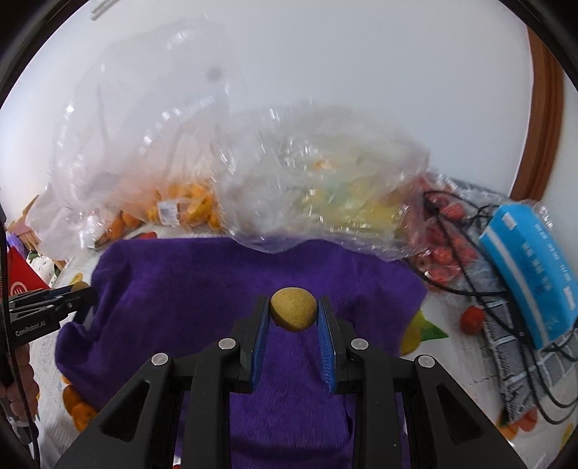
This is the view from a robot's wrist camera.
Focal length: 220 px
Query: Please report the distance between the lens and the spot at pixel column 233, row 281. (in inches) Return JSON.
Result: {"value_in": 8.8}
Query: Please report the distance between the lens and the spot at pixel column 406, row 236. (in inches) Return JSON.
Result: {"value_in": 6.3}
Query: Please report the distance between the lens and the spot at pixel column 454, row 186. (in inches) Return JSON.
Result: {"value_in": 10.1}
